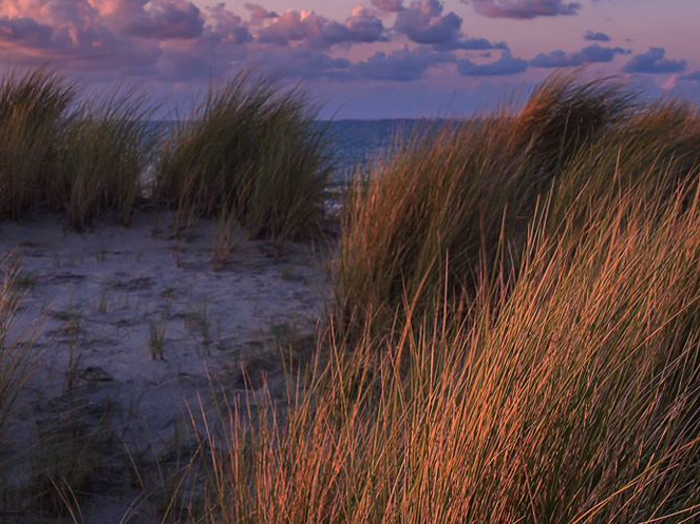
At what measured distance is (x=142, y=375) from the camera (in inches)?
99.7

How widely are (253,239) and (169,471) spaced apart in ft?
8.34

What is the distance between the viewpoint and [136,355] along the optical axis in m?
2.68

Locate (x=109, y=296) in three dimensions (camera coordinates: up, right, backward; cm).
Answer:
(-18, -122, -330)

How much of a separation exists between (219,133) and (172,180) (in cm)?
50

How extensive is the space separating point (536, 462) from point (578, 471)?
97mm

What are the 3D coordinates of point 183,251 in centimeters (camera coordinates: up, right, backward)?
(7, -104, -408)

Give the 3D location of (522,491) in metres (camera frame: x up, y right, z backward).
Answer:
(-0.40, 0.30, -1.21)

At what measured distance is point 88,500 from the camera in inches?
71.4

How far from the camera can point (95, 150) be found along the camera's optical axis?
179 inches

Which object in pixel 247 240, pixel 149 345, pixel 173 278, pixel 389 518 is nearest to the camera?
pixel 389 518

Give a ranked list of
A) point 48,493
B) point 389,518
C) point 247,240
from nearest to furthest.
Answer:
point 389,518 < point 48,493 < point 247,240

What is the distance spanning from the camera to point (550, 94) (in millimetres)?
5206

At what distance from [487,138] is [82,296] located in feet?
8.01

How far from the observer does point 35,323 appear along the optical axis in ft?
8.28

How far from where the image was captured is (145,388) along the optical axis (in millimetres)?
2445

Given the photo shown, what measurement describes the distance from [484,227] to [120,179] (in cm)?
274

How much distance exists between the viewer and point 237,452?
54.0 inches

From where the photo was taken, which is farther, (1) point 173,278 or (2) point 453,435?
(1) point 173,278

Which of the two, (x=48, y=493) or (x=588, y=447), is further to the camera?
(x=48, y=493)

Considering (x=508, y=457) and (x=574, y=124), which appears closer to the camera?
(x=508, y=457)

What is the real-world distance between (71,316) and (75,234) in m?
1.49

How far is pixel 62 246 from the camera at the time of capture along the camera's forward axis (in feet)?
13.3
